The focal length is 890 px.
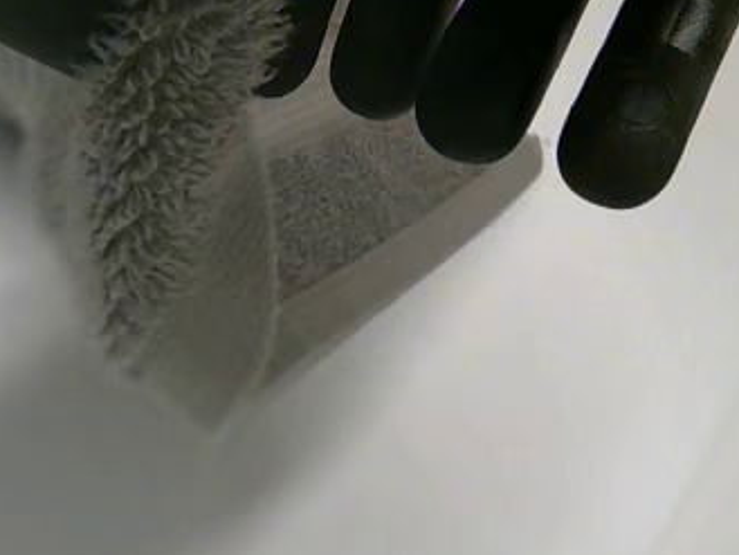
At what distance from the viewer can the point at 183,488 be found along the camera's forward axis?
248 millimetres

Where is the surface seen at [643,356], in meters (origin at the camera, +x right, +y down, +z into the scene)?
(0.121, 0.034, 0.399)

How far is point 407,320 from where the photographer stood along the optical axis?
32.1cm

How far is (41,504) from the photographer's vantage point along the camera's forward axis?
224 mm

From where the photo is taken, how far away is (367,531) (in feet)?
0.917

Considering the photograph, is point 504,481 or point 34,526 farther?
point 504,481

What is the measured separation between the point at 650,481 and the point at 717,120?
296mm

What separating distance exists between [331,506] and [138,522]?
6.2 cm

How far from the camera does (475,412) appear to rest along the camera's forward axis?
0.323 metres

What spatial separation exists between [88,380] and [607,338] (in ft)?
0.759

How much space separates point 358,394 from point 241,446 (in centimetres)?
4.8

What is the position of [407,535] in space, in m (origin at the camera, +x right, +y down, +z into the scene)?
(0.012, 0.081, 0.289)

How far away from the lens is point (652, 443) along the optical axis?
1.247 feet

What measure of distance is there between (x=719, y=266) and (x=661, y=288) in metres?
0.066

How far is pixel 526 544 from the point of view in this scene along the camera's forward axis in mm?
317

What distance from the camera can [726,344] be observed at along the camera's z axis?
447 millimetres

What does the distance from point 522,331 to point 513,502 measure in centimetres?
6.7

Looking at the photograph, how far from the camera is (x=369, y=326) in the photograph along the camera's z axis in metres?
0.309

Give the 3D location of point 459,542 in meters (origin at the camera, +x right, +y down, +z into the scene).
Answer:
(0.029, 0.086, 0.300)
